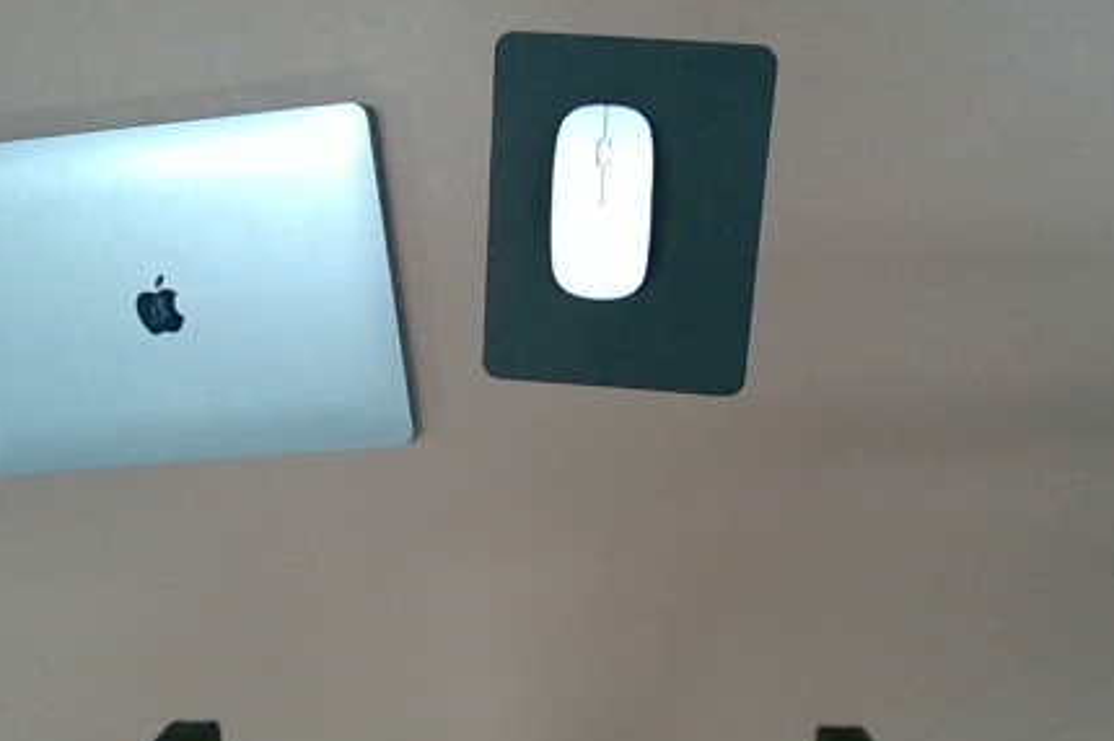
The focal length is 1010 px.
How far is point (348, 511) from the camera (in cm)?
66.4
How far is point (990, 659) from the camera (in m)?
0.66
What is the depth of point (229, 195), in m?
0.61
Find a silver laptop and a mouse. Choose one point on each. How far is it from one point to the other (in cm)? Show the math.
Silver laptop: pixel (167, 294), depth ≈ 62.7 cm
Mouse: pixel (604, 141), depth ≈ 58.0 cm
Offset in the image plane ≈ 28.5 cm
Depth offset = 62.7 − 58.0 = 4.7 cm
Distance = √(offset in the image plane² + depth offset²) = √(28.5² + 4.7²) = 28.9 cm
